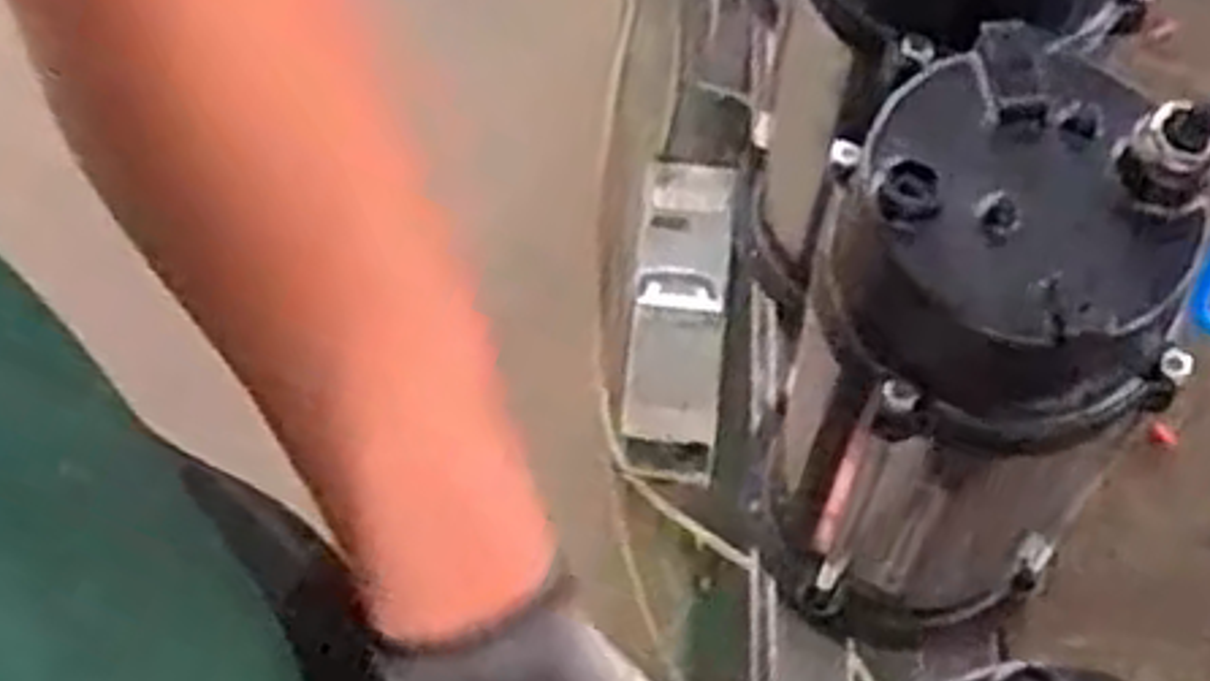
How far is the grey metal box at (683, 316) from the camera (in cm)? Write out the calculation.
Opposite edges: (689, 162), (661, 470)
Real size ~ 30.2 cm
Apparent size = sqrt((689 - 661)**2 + (470 - 162)**2) = 309 px
Focal length ~ 1590 px
Depth = focal length * real size / apparent size = 1590 * 30.2 / 309 = 155.4 cm
